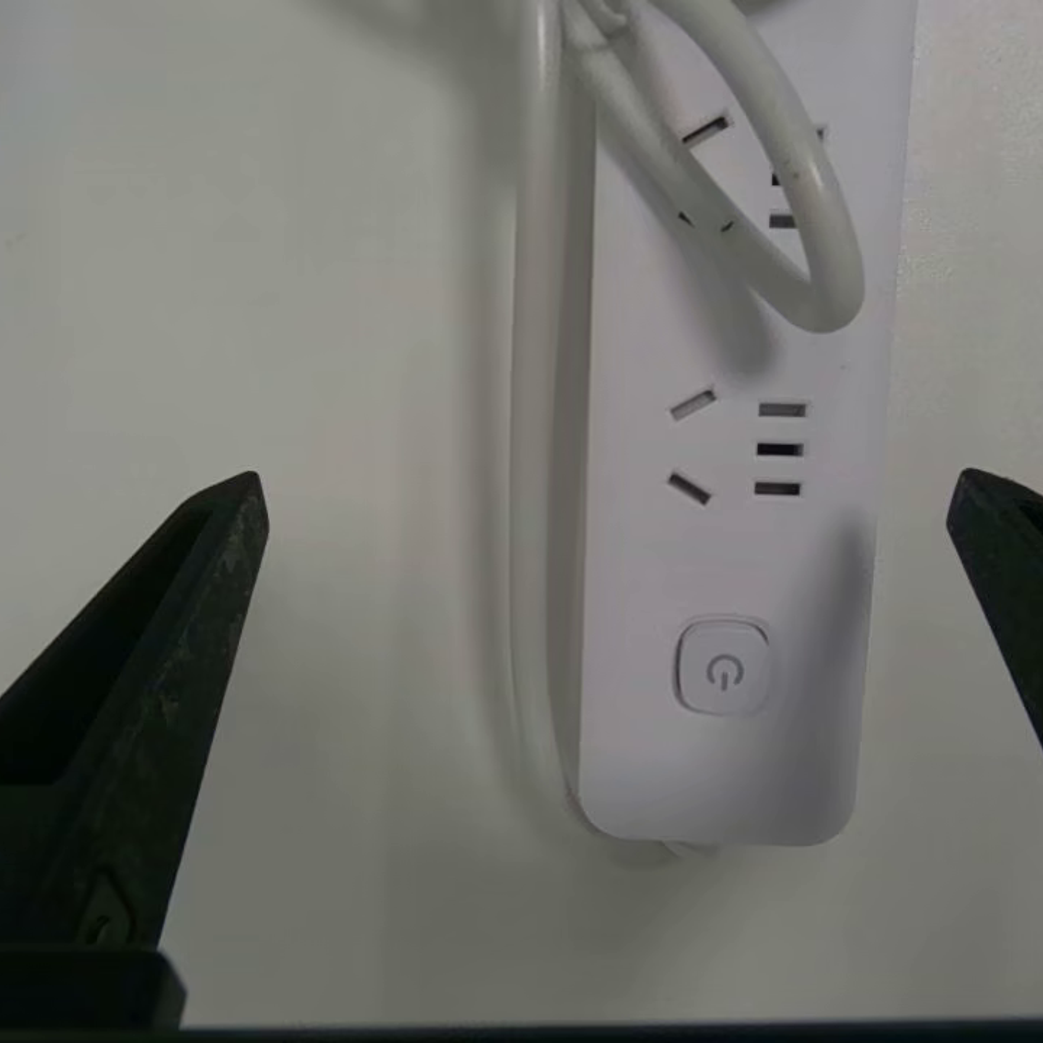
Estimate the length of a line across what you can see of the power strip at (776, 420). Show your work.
Real span: about 4.8 cm
Endpoints: (588, 406), (882, 428)
Apparent span = sqrt((882 - 588)^2 + (428 - 406)^2) = 295 px
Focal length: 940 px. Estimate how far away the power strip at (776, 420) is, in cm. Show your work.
Distance from the camera = focal length * real span / apparent span = 940 * 4.8 / 295 = 15.3 cm
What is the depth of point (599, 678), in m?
0.162
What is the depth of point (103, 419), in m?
0.196
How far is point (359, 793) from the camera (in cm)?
20.4
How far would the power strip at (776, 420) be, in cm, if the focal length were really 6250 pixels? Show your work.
Distance from the camera = focal length * real span / apparent span = 6250 * 4.8 / 295 = 101.7 cm
